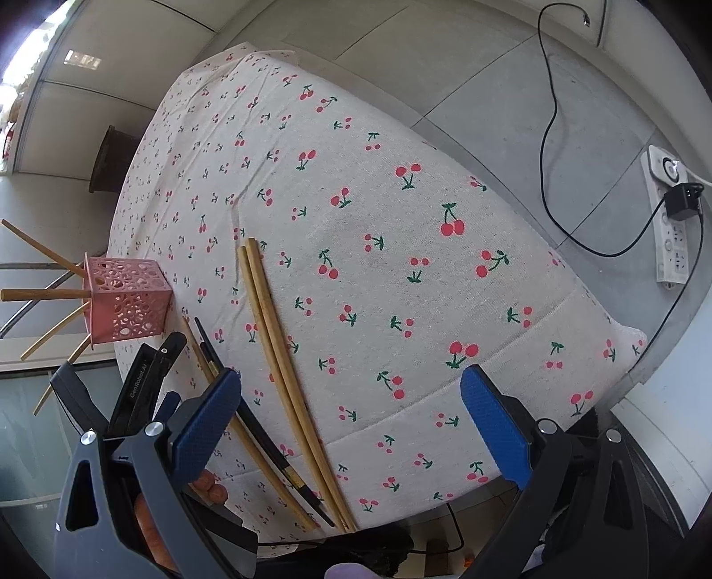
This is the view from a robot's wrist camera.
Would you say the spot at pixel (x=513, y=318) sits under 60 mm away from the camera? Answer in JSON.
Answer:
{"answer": false}
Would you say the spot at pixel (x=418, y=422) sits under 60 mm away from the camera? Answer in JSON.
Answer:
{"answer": false}
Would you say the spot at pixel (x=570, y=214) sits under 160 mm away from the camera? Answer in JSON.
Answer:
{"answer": false}
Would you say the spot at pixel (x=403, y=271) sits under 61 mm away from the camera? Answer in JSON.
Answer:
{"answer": false}
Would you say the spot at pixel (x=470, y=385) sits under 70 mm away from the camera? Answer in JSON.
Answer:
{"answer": false}
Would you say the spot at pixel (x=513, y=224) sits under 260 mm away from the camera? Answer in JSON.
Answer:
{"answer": true}
